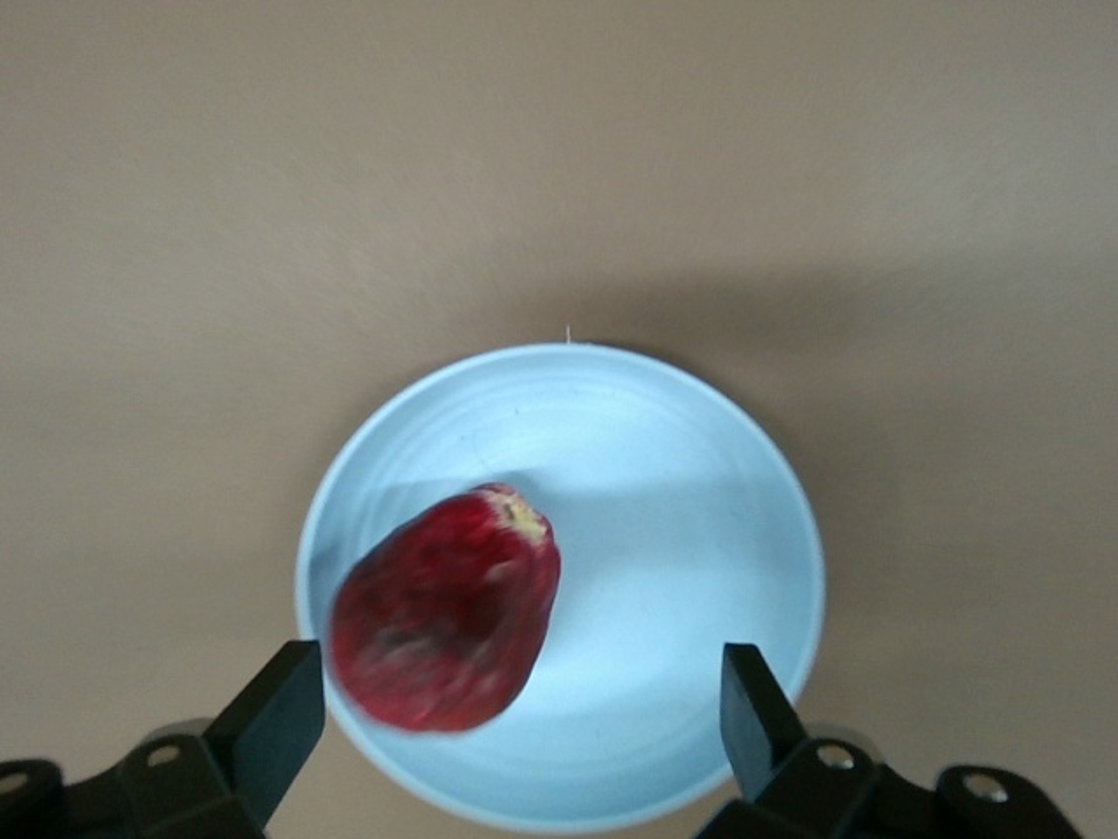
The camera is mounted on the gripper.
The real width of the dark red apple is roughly 8.3cm.
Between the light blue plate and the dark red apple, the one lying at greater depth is the light blue plate.
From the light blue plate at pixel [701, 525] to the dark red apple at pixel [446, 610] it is 11.3cm.
